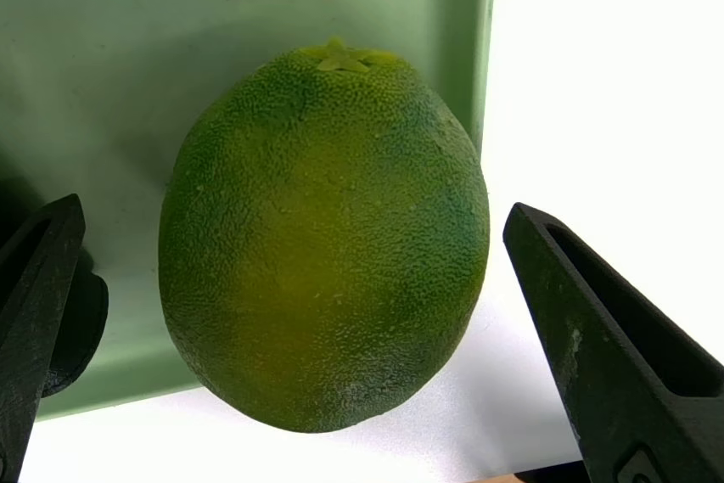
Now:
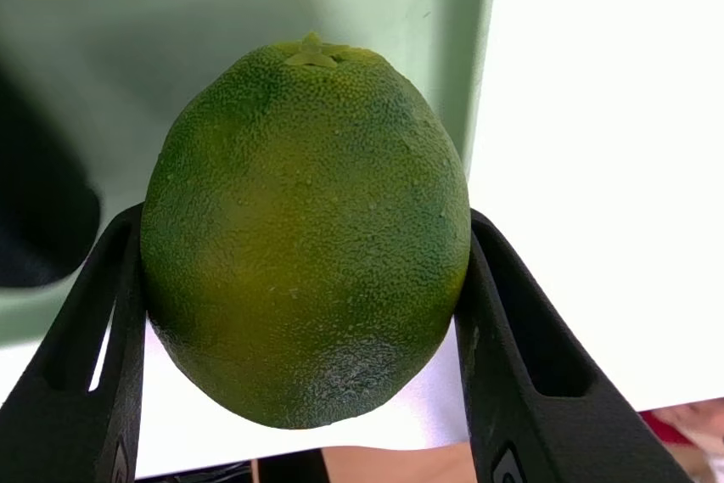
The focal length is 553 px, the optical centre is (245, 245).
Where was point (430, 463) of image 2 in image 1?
hidden
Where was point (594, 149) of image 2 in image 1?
[601, 212]
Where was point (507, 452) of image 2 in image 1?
on the gripper
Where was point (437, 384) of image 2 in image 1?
[456, 430]
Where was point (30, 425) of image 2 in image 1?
on the gripper
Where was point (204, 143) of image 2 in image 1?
moved
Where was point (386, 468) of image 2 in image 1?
hidden
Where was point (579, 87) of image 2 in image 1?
[581, 157]
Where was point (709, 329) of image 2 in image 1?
out of view
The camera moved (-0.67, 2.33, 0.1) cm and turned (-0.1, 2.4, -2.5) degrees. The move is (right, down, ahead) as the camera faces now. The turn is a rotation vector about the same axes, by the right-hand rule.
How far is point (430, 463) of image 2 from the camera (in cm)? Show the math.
In image 1: hidden, so can't triangulate
Estimated depth ≈ 174.8 cm
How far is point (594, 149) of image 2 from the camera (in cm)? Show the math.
In image 1: (601, 212)
Lens distortion: small
Corrected for the turn = (601, 212) rotated by (0.1, -2.4, 2.5) degrees = (570, 227)
Shift in y = 227 − 149 = 78 px
Pixels from centre = 227 − 245 = -18 px
Depth = (focal length × move down − pixels from centre × move ahead) ÷ shift = (553 × 2.33 − (-18) × 0.1) ÷ 78 = (1288.49 − (-1.8)) ÷ 78 = 1290.29 ÷ 78 = 16.5 cm
